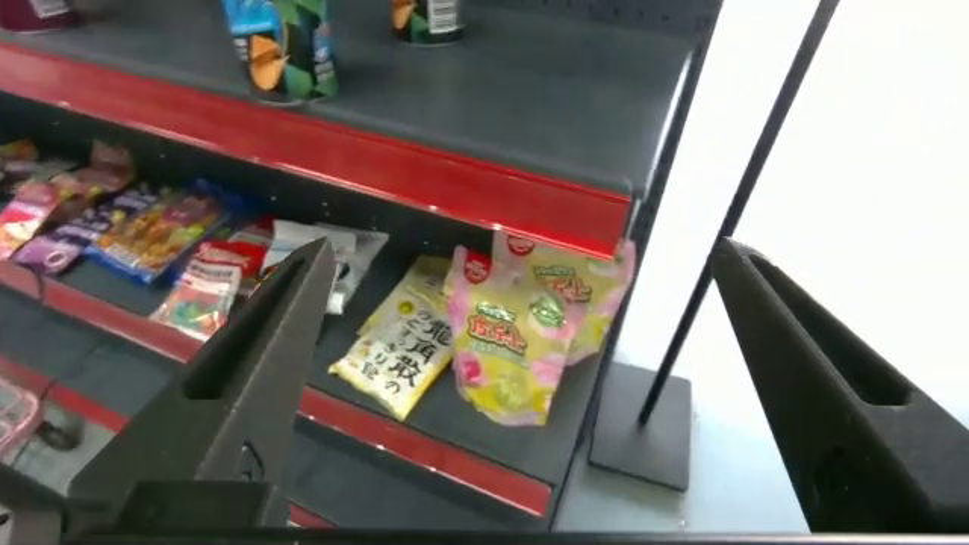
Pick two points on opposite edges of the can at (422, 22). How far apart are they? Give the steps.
True size ≈ 6.1 cm
Endpoints: (392, 22), (462, 22)
Apparent size = 462 - 392 = 70 px
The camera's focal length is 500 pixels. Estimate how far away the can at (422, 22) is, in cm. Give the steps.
Distance from the camera = focal length × true size / apparent size = 500 × 6.1 / 70 = 43.6 cm
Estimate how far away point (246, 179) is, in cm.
91.2
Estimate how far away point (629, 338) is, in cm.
135.0
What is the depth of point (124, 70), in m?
0.396
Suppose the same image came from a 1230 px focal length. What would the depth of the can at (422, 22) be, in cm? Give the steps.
Distance from the camera = focal length × true size / apparent size = 1230 × 6.1 / 70 = 107.2 cm
